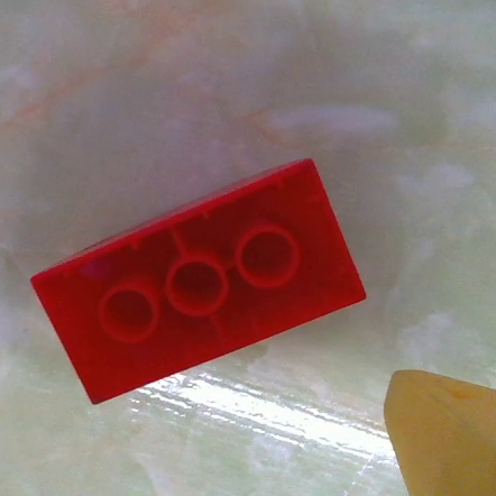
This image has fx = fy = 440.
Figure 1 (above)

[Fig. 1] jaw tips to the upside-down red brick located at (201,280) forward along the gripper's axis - 0.009 m
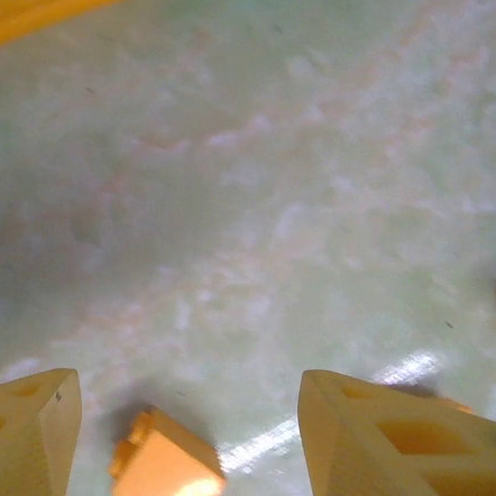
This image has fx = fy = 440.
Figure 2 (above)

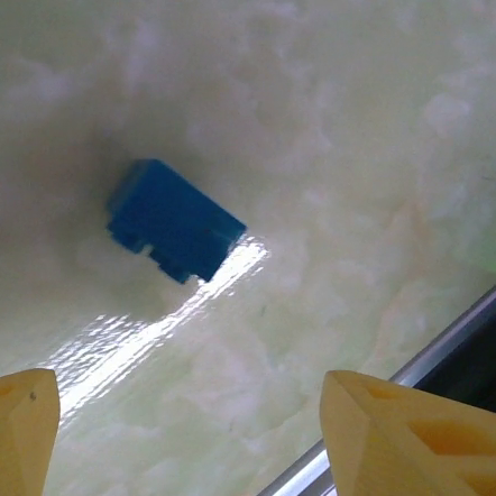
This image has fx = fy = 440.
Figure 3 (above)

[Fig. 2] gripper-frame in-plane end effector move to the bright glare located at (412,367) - right: 0.114 m, then down: 0.100 m
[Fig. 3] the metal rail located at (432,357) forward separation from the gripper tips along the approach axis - 0.069 m
